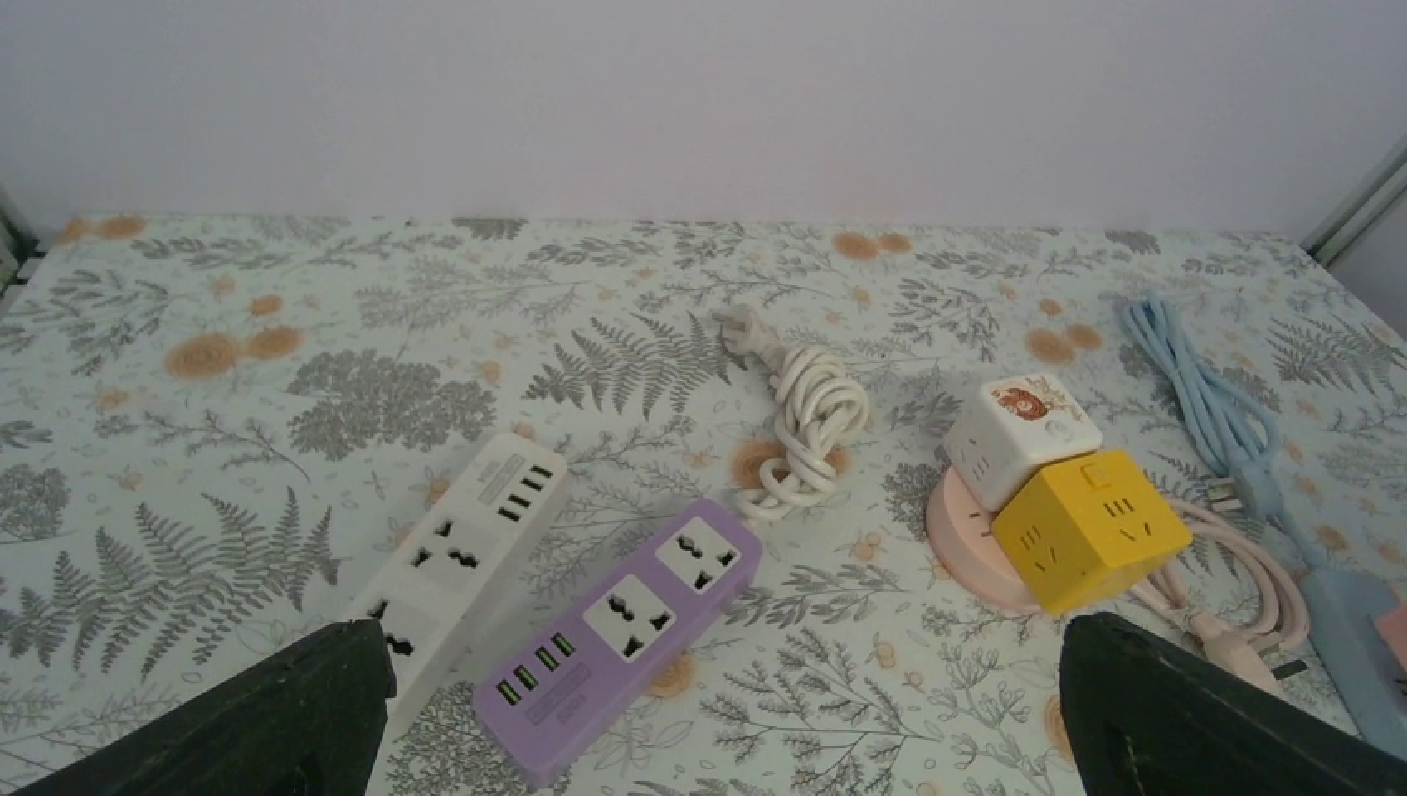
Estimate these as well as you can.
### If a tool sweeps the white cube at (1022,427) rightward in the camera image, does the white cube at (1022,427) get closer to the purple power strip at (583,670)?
no

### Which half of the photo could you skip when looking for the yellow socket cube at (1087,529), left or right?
left

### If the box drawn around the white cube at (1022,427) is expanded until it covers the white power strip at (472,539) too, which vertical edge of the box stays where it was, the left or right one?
right

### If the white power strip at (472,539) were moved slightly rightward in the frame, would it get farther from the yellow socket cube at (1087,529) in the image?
no

